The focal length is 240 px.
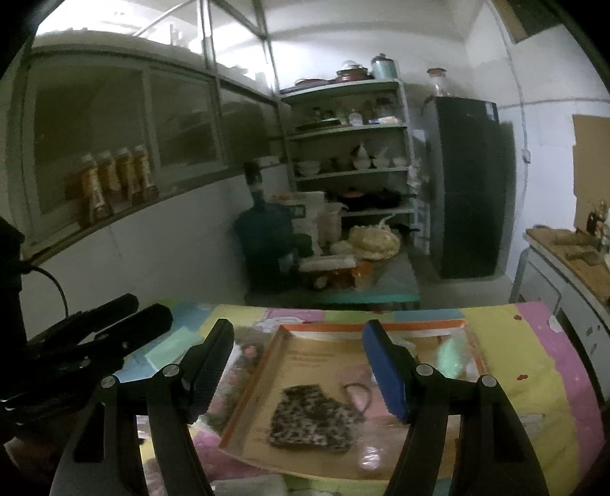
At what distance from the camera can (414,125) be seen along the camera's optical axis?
5.558 feet

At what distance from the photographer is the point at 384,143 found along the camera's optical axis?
1.81 m

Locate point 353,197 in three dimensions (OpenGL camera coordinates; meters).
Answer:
(0.454, 0.532, -1.883)

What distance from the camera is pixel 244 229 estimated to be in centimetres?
104.3

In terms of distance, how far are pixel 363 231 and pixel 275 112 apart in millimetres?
1486

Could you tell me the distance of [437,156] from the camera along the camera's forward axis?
4.717 ft

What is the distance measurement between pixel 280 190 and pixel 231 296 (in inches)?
37.95

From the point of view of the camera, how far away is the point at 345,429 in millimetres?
199

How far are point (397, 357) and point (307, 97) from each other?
2.17 m

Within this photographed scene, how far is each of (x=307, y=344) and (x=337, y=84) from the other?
1884 millimetres

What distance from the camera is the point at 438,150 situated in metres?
1.39

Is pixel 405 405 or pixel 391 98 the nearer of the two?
pixel 405 405

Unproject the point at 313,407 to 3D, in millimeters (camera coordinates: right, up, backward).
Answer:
(15, -164, -226)

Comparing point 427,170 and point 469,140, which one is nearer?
point 469,140

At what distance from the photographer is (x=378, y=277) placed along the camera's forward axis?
105.5 centimetres

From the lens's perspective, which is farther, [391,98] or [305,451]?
[391,98]

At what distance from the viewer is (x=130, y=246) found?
1.731 feet
